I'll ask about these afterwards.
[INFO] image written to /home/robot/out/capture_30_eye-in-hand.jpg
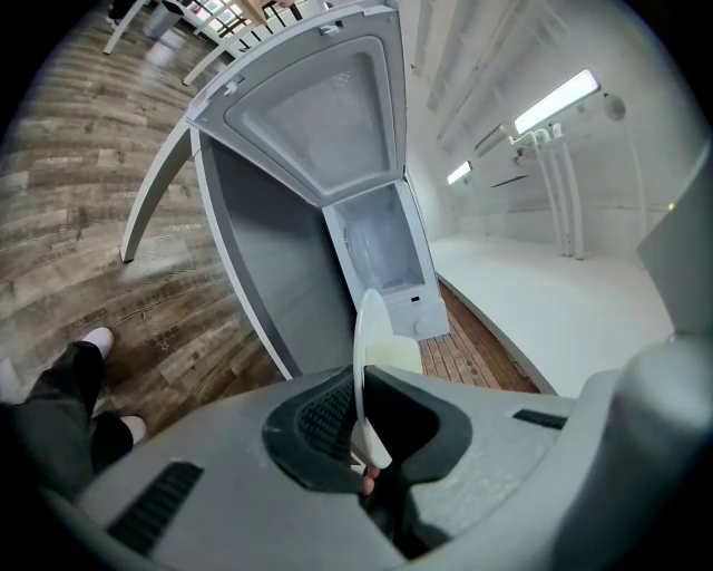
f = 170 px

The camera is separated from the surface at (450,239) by 4.01 m.
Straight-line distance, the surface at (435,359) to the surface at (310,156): 1.17 m.
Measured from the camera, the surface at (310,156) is 0.25 m away.
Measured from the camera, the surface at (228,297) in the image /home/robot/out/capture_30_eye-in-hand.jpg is 0.82 m away.
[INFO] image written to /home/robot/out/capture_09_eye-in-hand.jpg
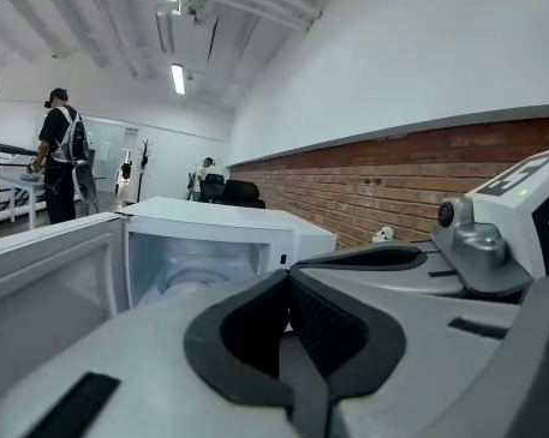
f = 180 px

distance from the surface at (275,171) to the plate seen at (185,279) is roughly 1.70 m
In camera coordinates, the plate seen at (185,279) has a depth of 0.50 m.
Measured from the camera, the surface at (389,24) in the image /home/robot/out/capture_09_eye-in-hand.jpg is 0.50 m away.
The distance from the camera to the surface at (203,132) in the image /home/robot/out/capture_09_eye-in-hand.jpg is 4.17 m.
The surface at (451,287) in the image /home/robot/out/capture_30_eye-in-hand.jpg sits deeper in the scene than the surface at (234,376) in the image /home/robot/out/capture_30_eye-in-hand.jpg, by 0.93 m.
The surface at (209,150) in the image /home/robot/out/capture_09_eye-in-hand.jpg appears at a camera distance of 4.36 m.
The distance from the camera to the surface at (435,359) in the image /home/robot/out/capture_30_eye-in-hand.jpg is 0.97 m.
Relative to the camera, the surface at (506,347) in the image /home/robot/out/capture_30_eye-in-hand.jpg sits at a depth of 0.74 m.
